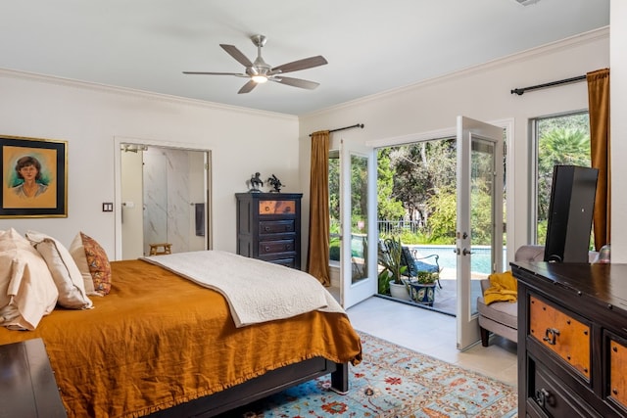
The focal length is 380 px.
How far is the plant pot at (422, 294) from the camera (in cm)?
484.8
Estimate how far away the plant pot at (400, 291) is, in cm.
503.9
